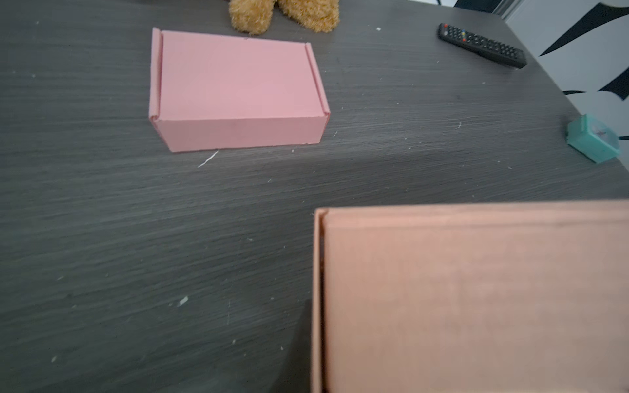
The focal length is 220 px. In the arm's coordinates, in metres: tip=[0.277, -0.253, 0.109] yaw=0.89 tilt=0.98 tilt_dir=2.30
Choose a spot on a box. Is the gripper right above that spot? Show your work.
Box: pixel (237, 90)
Where the gripper would land: (290, 315)
Error right in the image ≈ -0.066 m
Error up in the image ≈ 0.173 m
Image right, in the arm's axes = (cos(yaw), sin(yaw)) = (cos(0.89), sin(0.89)) = (0.629, 0.777)
Image up, in the arm's axes = (-sin(yaw), cos(yaw)) = (-0.777, 0.629)
Move = error right × image right + error up × image up = -0.066 × (0.629, 0.777) + 0.173 × (-0.777, 0.629) = (-0.176, 0.058) m
Target = tip + move = (0.277, -0.253) + (-0.176, 0.058) = (0.101, -0.195) m
Distance to move = √((-0.176)² + 0.058²) = 0.185 m
Lined up (within 0.02 m)? 0.185 ≥ 0.02, so no
